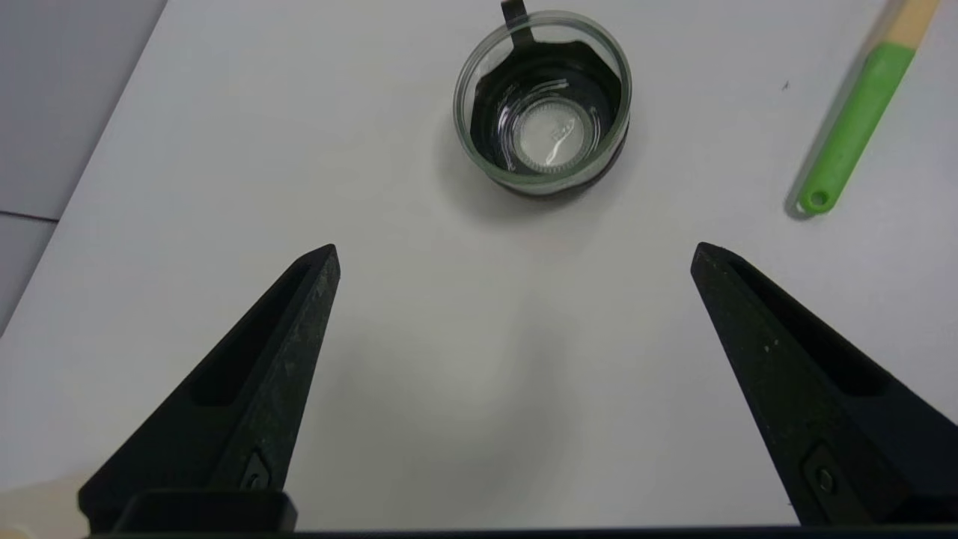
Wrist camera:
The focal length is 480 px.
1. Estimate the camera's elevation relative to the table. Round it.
It's 0.25 m up.
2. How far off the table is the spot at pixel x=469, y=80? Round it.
Its height is 0.05 m.
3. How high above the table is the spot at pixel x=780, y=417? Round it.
It's 0.14 m up.
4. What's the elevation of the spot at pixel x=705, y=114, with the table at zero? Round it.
Its height is 0.00 m.
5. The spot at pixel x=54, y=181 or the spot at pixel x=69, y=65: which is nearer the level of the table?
It's the spot at pixel x=54, y=181.
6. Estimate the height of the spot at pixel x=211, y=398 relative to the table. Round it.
Its height is 0.19 m.
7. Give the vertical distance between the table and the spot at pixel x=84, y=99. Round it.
It's 0.02 m up.
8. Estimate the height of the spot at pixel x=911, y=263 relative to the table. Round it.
Its height is 0.00 m.
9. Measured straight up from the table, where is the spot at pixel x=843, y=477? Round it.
It's 0.16 m up.
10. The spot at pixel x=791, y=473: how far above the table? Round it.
It's 0.15 m up.
